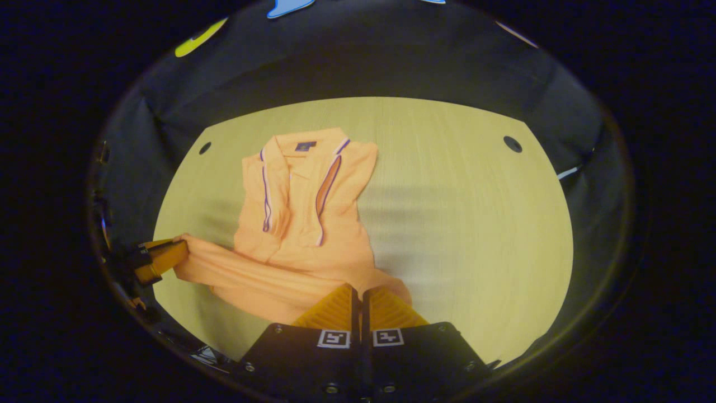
camera to pixel 480,201 longer than camera to pixel 260,93?
nope
Given 30 cm, is pixel 434,103 nearer the camera than that?
nope
Tell me how far it is between pixel 260,93 and pixel 456,183. I need it in cm.
59.2
Give me the depth of pixel 302,200. I need it in cm.
27.8
Depth reading at pixel 411,94? I need it in cm.
37.5
